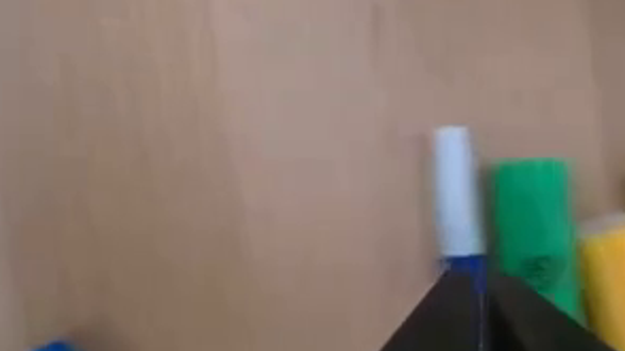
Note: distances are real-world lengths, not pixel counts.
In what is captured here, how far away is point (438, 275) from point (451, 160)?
0.092ft

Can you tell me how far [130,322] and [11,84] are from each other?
5.4cm

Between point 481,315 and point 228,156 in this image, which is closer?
point 481,315

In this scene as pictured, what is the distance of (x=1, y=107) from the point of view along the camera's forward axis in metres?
0.150

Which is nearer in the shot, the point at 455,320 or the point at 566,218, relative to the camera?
the point at 455,320

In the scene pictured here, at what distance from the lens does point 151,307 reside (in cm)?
15.1

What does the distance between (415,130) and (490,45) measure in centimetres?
3.0

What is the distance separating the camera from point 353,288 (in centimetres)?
16.0

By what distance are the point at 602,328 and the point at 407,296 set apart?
5.0 cm

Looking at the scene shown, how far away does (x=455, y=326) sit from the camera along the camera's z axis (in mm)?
81

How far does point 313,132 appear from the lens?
0.534 ft

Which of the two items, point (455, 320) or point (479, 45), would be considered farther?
point (479, 45)

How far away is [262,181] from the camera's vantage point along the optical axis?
15.9cm

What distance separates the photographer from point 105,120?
0.154 m

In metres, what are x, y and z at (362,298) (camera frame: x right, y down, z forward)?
(0.012, 0.029, 0.160)

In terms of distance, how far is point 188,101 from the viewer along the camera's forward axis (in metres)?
0.158

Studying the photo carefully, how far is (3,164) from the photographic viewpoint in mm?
148

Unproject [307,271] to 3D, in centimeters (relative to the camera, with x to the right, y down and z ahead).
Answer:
(-0.1, 2.2, 15.8)

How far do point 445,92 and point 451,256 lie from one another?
0.041 m

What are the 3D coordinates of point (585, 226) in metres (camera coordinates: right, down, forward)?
(0.070, 0.013, 0.169)

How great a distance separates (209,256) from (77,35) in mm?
54
